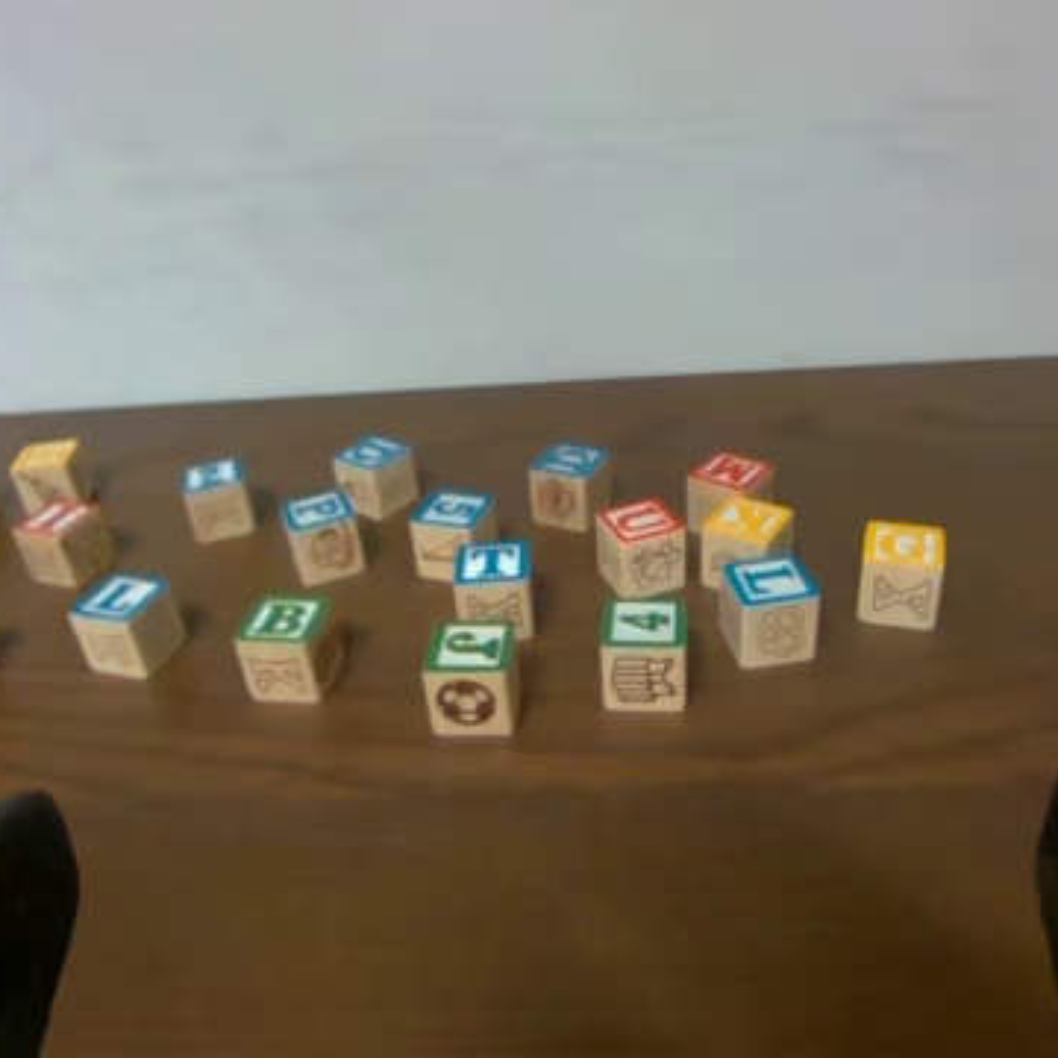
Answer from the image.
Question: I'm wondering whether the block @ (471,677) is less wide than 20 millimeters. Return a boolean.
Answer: False

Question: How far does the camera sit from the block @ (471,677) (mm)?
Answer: 335

